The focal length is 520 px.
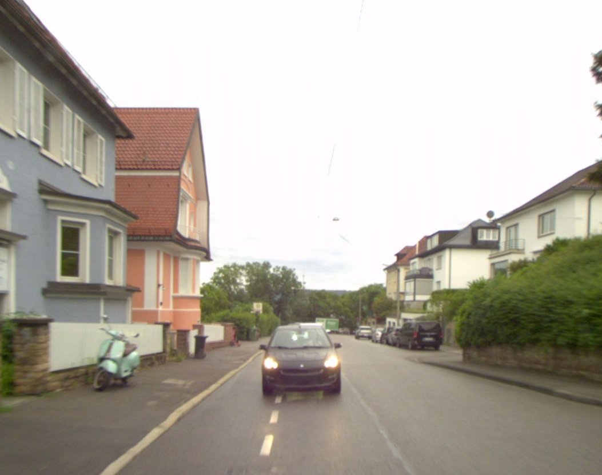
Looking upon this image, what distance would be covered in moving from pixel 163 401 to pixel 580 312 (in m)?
8.75

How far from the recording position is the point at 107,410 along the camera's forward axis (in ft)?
27.9

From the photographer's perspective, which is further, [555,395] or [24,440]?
[555,395]

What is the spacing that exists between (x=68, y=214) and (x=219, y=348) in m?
15.4

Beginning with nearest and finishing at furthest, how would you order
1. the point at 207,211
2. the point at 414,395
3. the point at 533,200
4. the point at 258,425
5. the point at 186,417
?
the point at 258,425 → the point at 186,417 → the point at 414,395 → the point at 207,211 → the point at 533,200

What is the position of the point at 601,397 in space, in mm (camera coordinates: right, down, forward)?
(5540, 2965, 9386)

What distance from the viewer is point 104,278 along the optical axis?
13.9m

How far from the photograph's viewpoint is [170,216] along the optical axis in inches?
939

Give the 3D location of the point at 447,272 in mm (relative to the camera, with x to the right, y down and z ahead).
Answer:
(17463, 4341, 62553)

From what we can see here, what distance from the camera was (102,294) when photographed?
45.0ft

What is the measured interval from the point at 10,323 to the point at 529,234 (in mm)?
39090

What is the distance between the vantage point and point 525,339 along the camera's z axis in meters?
13.7

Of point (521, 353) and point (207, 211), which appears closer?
point (521, 353)

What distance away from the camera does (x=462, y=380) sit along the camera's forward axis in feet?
45.0

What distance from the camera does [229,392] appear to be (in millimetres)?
11907

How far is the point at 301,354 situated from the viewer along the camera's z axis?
38.6 feet

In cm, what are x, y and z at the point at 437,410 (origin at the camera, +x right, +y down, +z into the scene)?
(241, 308, 890)

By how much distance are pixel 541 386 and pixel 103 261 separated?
1122 centimetres

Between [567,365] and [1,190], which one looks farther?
[567,365]

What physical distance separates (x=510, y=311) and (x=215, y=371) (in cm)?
902

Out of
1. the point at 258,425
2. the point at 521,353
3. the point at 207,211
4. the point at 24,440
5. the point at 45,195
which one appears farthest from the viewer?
the point at 207,211

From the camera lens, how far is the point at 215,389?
39.1ft

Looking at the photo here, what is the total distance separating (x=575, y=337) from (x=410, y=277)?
201 ft
